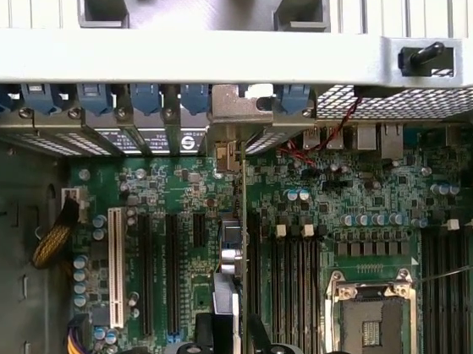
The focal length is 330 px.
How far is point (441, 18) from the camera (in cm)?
30.0
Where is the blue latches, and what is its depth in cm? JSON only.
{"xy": [91, 96], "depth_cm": 13.1}
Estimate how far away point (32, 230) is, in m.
0.20
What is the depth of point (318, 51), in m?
0.11
